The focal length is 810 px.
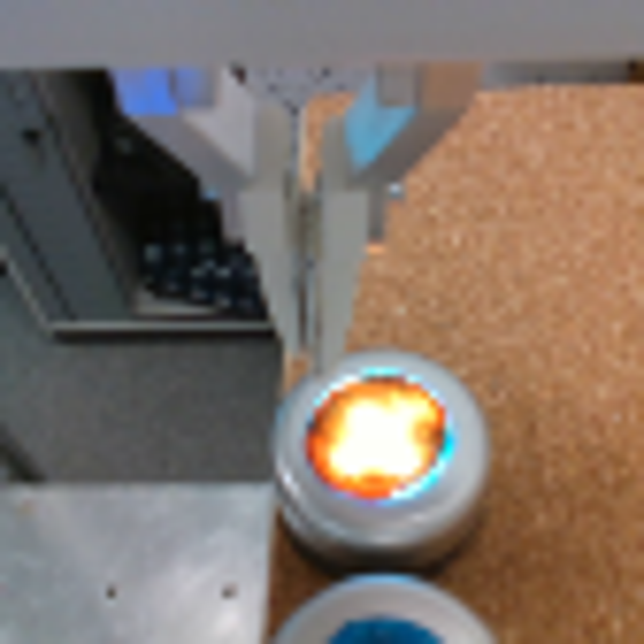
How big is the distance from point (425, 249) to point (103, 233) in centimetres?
139.7

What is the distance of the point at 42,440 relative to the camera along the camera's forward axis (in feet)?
5.772

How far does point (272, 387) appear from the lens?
5.901 feet

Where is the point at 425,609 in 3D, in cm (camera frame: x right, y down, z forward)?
(2.4, 7.3, 20.7)

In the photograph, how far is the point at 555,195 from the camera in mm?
346

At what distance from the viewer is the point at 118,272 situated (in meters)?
1.715

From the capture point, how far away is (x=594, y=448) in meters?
0.275

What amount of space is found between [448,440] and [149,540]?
1.772ft

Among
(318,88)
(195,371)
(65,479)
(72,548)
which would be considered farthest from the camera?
(195,371)

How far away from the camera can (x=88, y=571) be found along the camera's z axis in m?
0.703

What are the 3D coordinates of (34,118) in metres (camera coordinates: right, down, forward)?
(-0.509, -0.353, 1.403)

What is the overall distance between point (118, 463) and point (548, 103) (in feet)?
4.904

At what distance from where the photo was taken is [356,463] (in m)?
0.232

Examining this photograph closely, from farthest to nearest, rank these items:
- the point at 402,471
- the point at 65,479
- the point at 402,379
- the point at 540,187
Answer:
the point at 65,479 → the point at 540,187 → the point at 402,379 → the point at 402,471

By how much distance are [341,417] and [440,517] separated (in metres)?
0.041

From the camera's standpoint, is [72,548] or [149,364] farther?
[149,364]

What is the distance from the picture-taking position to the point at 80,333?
1864 mm

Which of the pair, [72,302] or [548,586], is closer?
[548,586]

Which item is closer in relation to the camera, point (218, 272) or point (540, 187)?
point (540, 187)

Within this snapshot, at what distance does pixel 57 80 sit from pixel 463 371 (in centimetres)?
132.0

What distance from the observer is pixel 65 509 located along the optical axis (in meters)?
0.737

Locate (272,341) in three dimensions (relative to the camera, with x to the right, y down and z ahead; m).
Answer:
(-0.134, 0.042, 1.872)

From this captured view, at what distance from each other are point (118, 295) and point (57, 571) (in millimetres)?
1113
